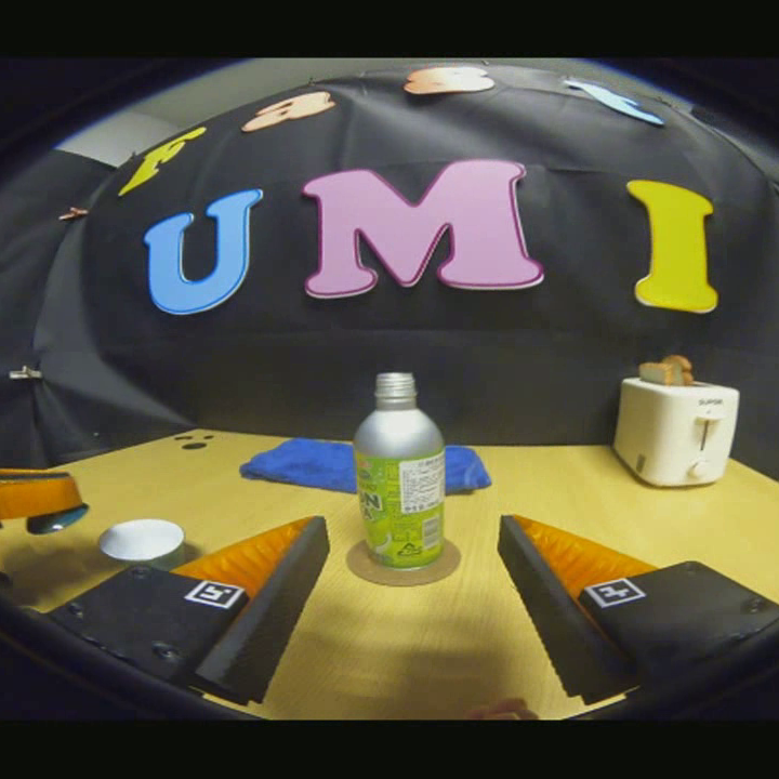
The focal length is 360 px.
When you look at this picture and think about how far things are from the camera, which would you say is nearer, the white toaster at 677,420 or the bottle at 398,441? Answer: bottle
Check whether the width of the bottle at 398,441 is under 1.5 inches. Answer: No
